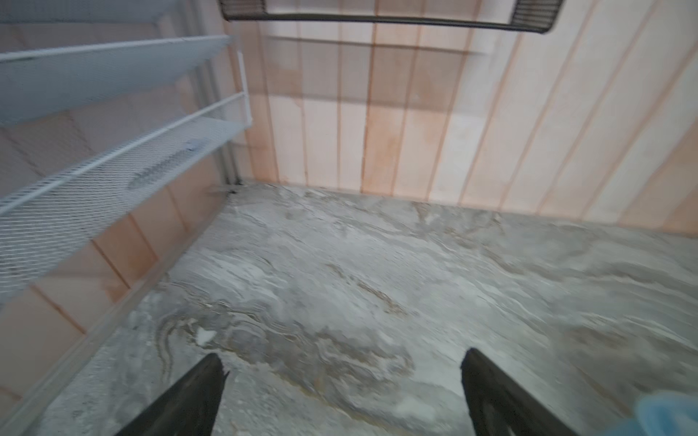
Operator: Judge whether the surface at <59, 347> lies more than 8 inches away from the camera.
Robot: yes
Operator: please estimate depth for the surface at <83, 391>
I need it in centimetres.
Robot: The camera is 23.1 centimetres from the surface at <83, 391>.
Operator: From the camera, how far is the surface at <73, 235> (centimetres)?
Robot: It's roughly 18.9 centimetres from the lens.
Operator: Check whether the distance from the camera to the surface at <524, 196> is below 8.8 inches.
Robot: no
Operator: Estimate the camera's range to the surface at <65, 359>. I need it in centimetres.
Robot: I'd say 25.8 centimetres.
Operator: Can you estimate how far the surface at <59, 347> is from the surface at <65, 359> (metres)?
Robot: I'd say 0.050 metres.
